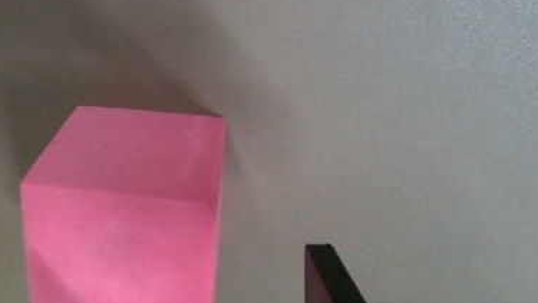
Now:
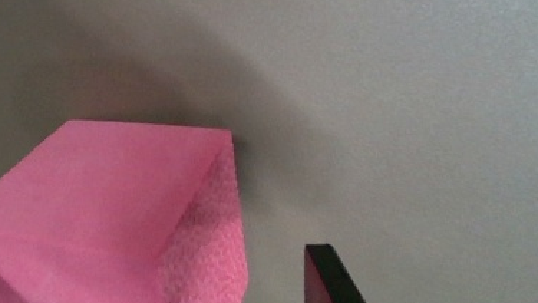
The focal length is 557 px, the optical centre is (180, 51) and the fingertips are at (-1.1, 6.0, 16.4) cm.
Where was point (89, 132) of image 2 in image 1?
[104, 115]
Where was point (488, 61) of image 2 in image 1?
[434, 105]
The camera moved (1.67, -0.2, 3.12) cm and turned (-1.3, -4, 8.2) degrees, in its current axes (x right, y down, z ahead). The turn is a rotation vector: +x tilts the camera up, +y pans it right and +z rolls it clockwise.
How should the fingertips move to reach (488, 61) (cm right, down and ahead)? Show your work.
In image 1: (434, 105)
Lens distortion: small
Corrected for the turn = (434, 105) rotated by (1.3, 4, -8.2) degrees = (487, 53)
Parallax in y = 53 - 61 = -8 px, too small to triangulate
Depth ≈ 16.0 cm
Right of the camera = (x - centre x) * depth / focal length = (488 - 180) * 16.0 / 557 = 8.8 cm
Down from the camera = (y - centre y) * depth / focal length = (61 - 51) * 16.0 / 557 = 0.3 cm
Offset = (right, down, depth) - fingertips = (8.8, 0.3, 16.0) - (-1.1, 6.0, 16.4) = (9.9, -5.7, -0.4) cm
Would closing now pinch that exact spot? no
